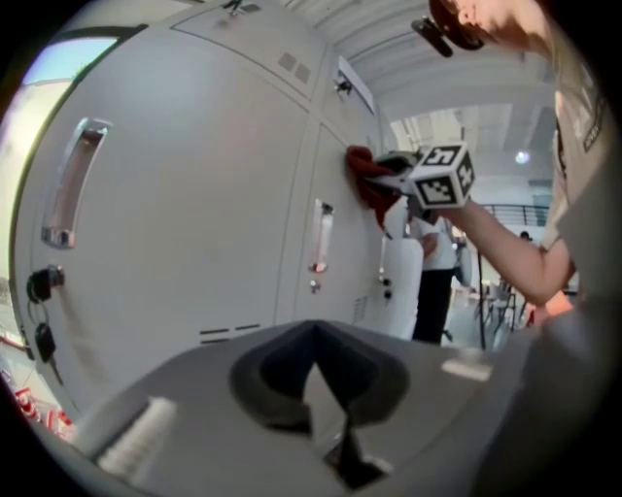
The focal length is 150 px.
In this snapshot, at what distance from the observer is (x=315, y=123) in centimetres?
20.4

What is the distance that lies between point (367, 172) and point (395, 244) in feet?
1.27

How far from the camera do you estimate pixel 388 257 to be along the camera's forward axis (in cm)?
47.7

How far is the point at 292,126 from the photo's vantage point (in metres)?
0.17

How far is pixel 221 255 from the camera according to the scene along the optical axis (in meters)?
0.13

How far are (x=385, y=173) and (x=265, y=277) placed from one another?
276mm

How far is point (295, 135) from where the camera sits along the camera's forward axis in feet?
0.58

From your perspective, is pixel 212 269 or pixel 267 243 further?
pixel 267 243

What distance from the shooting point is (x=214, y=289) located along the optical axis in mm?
121

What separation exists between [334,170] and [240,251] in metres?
0.21

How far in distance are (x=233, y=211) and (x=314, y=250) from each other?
0.399 ft

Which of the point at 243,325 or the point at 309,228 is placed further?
the point at 309,228

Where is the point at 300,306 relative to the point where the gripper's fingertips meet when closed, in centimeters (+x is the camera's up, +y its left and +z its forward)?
(-2.9, 2.5, 9.0)

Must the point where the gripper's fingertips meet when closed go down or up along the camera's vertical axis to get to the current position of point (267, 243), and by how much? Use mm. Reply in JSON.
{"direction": "up", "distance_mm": 59}

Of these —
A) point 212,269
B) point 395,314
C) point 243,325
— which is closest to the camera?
point 212,269

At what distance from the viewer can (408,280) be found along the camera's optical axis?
614 mm

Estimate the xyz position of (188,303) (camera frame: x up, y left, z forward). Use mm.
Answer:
(-50, 112, 104)

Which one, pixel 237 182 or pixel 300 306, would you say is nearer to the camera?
pixel 237 182

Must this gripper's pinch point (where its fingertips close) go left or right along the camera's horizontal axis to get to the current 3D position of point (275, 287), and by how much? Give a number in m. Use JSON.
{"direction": "left", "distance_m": 0.053}

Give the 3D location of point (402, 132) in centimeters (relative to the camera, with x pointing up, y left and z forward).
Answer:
(358.3, -277.8, 338.9)

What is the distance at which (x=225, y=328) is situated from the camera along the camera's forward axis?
0.13 metres

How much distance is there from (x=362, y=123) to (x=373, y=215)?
0.27 meters

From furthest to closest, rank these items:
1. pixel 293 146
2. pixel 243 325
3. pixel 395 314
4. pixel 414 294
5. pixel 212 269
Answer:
1. pixel 414 294
2. pixel 395 314
3. pixel 293 146
4. pixel 243 325
5. pixel 212 269

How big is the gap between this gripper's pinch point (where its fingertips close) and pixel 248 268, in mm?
90

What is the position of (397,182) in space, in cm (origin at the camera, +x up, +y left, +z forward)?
(11.8, -14.9, 22.6)

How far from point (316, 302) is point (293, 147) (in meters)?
0.23

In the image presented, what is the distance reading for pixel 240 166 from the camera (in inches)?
5.20
